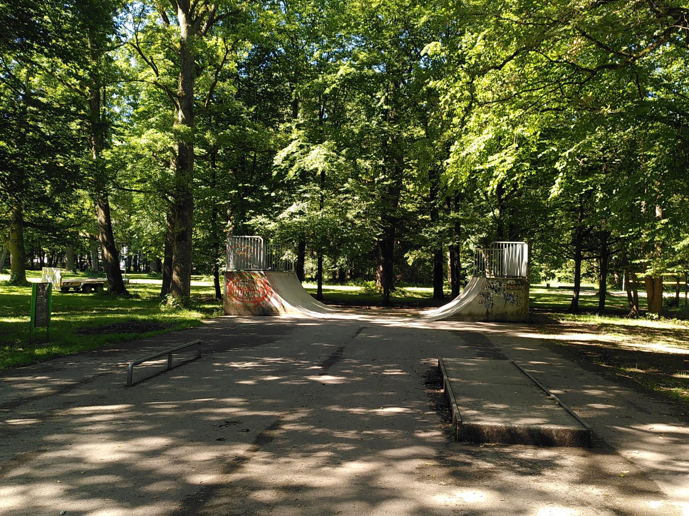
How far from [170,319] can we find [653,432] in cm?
1328

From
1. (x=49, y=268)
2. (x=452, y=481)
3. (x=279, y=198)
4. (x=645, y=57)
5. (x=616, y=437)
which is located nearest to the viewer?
(x=452, y=481)

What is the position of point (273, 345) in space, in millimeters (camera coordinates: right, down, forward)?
(-1611, 2005, 11695)

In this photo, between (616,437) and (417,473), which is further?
(616,437)

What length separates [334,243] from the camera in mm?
23270

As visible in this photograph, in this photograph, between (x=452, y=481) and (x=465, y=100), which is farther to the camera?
(x=465, y=100)

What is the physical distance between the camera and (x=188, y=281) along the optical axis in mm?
18887

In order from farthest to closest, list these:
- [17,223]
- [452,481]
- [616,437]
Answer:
[17,223], [616,437], [452,481]

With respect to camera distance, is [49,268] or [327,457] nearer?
[327,457]

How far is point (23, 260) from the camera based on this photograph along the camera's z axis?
26874 mm

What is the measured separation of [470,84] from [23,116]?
32.4ft

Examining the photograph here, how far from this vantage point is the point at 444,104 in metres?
14.2

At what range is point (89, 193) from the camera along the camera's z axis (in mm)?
12856

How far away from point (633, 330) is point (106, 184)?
16323 mm

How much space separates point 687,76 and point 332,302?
17.5 m

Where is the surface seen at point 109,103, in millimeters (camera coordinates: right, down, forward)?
(-12358, -8216, 26744)

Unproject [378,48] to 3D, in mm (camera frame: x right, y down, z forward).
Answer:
(1739, -10461, 24320)

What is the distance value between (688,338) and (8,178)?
58.0ft

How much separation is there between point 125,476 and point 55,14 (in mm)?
10235

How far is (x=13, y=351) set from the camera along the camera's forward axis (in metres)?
9.77

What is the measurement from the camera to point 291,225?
20943 millimetres

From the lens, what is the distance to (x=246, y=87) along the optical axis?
2510 cm

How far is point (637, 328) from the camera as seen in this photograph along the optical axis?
16429 millimetres
